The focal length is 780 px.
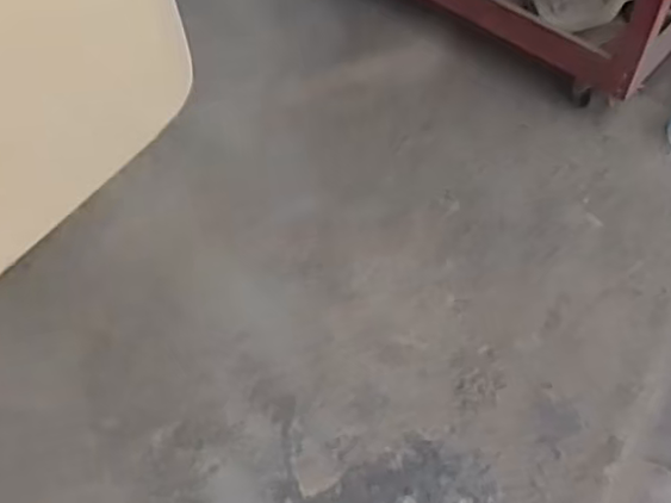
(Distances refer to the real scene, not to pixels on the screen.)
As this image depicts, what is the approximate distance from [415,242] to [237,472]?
1.360 ft

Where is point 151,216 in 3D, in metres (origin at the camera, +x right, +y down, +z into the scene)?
(-0.262, -0.050, 1.125)

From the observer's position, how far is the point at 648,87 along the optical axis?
1.308 m

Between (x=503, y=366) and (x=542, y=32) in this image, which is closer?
(x=503, y=366)

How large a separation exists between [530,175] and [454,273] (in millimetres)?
253

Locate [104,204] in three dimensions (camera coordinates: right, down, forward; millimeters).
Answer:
(-322, -65, 1100)

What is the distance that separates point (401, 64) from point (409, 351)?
54.4cm

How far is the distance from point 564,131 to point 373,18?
1.230 ft

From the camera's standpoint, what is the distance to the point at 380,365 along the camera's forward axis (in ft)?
3.340

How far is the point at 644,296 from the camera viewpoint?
1.092 metres

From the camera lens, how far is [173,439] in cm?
96.1

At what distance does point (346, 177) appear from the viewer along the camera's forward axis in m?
1.187

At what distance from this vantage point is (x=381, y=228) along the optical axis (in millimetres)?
1154

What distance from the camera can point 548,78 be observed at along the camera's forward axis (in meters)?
1.312

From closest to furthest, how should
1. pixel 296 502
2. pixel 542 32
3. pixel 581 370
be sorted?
pixel 296 502 < pixel 581 370 < pixel 542 32

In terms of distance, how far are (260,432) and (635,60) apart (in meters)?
0.751

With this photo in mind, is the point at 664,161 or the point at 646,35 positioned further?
the point at 664,161

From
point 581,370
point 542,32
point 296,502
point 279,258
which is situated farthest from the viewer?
point 542,32

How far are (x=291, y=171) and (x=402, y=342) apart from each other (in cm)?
31.9

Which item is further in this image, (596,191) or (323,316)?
(596,191)

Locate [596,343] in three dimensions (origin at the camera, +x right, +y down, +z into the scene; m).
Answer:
(0.354, 0.125, 1.039)

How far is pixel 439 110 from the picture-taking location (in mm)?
1310

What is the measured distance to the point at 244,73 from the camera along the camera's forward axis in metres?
1.170
